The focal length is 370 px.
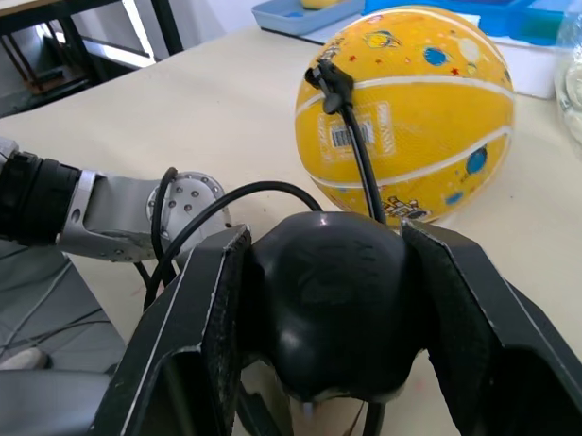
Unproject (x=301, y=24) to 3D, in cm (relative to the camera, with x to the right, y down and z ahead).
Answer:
(2.1, -37.3, 70.3)

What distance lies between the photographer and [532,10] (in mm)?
423

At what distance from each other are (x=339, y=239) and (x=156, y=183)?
21.7cm

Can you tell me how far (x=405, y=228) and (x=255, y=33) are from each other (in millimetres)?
804

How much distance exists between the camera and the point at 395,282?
7.7 centimetres

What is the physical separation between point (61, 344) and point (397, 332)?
1.29 meters

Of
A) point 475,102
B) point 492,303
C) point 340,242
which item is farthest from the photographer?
point 475,102

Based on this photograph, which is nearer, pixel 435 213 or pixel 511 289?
pixel 511 289

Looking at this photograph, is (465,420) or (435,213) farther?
(435,213)

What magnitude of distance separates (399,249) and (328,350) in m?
0.03

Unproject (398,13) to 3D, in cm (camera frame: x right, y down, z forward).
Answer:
(7.5, -14.3, 25.6)

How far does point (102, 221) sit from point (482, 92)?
0.27m

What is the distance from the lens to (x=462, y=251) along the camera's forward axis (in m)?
0.07

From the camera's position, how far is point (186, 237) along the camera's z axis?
21.8cm

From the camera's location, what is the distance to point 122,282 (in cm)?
33.2

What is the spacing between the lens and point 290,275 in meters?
0.08

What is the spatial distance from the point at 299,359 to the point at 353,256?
24mm

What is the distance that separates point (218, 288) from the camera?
68 millimetres

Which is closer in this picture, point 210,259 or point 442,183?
point 210,259

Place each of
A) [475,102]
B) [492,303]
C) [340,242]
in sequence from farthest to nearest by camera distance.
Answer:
[475,102], [340,242], [492,303]

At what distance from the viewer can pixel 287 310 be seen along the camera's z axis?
0.07 metres

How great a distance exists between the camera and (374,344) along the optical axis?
7.1 cm

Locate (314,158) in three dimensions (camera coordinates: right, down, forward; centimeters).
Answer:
(1.7, -4.5, 27.9)
